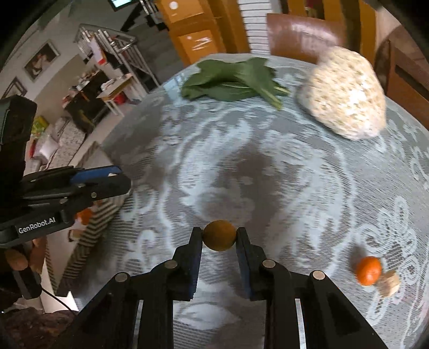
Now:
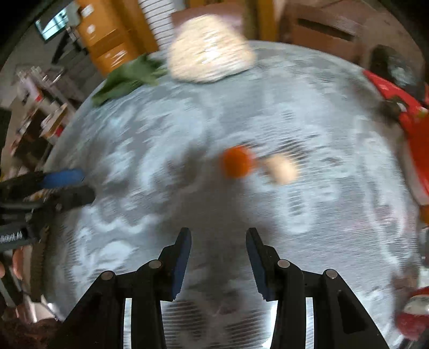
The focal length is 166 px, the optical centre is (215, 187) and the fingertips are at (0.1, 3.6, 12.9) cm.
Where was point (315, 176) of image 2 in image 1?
[399, 282]
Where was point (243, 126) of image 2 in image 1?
[371, 219]
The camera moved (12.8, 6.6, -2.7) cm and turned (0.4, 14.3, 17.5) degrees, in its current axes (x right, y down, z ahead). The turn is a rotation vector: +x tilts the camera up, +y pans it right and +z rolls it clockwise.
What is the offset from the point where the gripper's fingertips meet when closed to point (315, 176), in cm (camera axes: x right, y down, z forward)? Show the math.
Match in image 1: (399, 282)
Lens distortion: too large to triangulate
Depth by eye ≈ 16.7 cm
Right of the camera ≈ 11.6 cm
Down from the camera ≈ -1.3 cm
From the fingertips = (right, down, depth) - fingertips = (11.6, -1.3, 16.7) - (0.1, 3.6, 12.9) = (11.5, -4.9, 3.8) cm
Would closing now pinch that exact spot? no
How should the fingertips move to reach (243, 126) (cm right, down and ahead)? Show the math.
Match in image 1: (371, 219)
Lens distortion: too large to triangulate
Depth by eye ≈ 21.1 cm
Right of the camera ≈ 3.7 cm
Down from the camera ≈ -8.1 cm
From the fingertips = (right, down, depth) - fingertips = (3.7, -8.1, 21.1) - (0.1, 3.6, 12.9) = (3.6, -11.7, 8.2) cm
Would closing now pinch that exact spot? no
